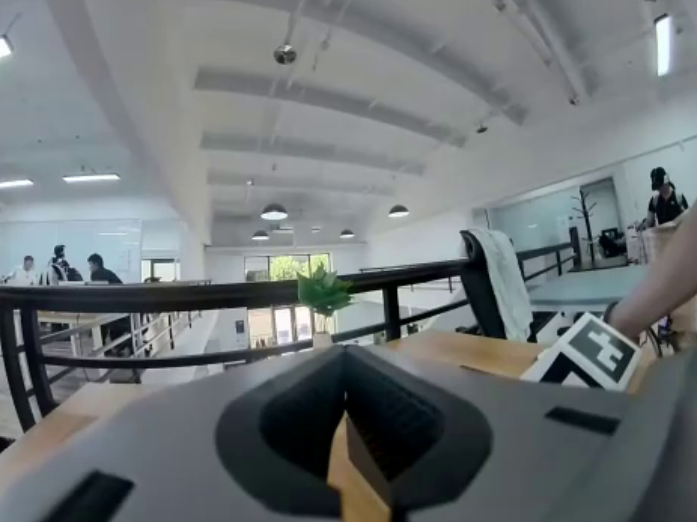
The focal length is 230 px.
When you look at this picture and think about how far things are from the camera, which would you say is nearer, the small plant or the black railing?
the small plant

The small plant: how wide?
12.4 cm

